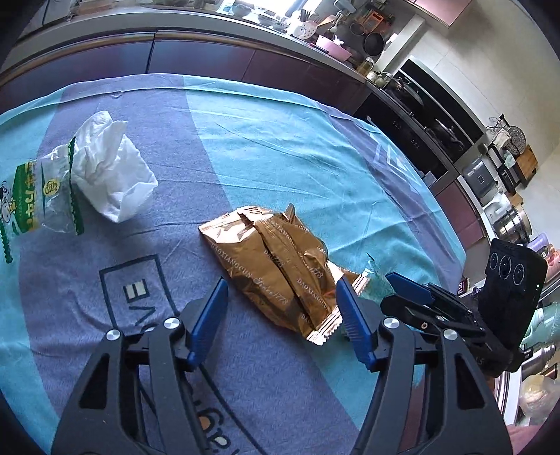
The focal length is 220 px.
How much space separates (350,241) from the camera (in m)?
0.194

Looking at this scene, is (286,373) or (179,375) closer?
(179,375)

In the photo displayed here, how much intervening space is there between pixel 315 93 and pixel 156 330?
1170 mm

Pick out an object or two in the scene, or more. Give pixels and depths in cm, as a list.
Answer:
- crumpled gold snack wrapper [277,266]: 12.7 cm
- white crumpled tissue [112,168]: 9.5 cm

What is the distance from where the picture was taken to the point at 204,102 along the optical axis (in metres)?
0.209

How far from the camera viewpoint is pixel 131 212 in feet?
0.314

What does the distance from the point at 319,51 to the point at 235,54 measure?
56.0 centimetres

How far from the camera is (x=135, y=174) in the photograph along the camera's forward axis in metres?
0.111

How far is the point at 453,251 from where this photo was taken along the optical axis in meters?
0.354

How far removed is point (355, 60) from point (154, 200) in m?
1.978

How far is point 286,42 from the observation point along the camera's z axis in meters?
0.550

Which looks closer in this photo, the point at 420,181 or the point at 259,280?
the point at 259,280

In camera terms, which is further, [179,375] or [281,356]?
[281,356]

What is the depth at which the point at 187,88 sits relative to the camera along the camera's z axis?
206mm

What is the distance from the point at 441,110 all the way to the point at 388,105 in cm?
50.8

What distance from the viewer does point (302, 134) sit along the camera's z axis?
0.266m

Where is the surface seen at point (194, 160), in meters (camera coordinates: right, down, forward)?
(-0.071, -0.054, 0.159)

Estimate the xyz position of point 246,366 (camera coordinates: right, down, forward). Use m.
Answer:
(-0.019, 0.075, 0.098)
